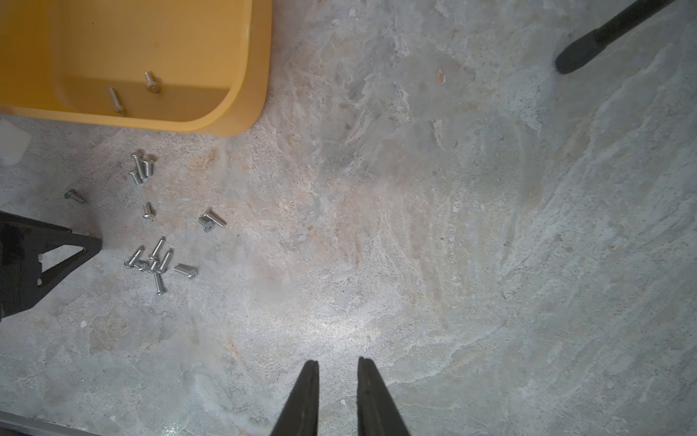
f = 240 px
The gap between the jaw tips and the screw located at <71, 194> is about 33.8 cm.
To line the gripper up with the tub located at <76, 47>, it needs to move 26.0 cm left.
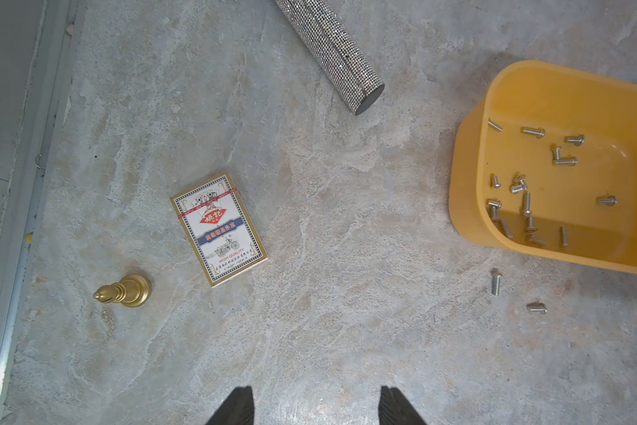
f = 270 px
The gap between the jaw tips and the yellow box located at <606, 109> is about 37.8 cm.
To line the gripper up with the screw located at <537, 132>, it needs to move 23.9 cm right.
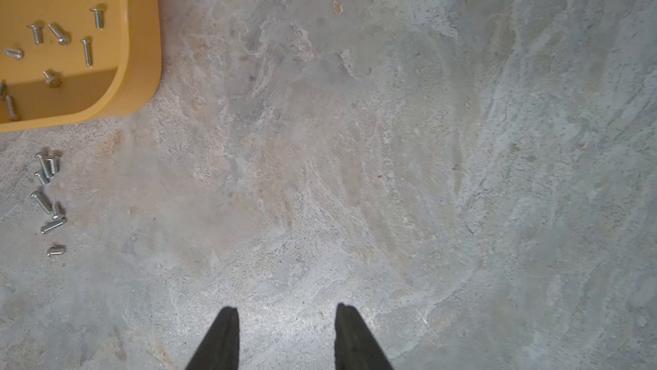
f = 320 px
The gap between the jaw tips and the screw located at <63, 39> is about 32.1 cm.
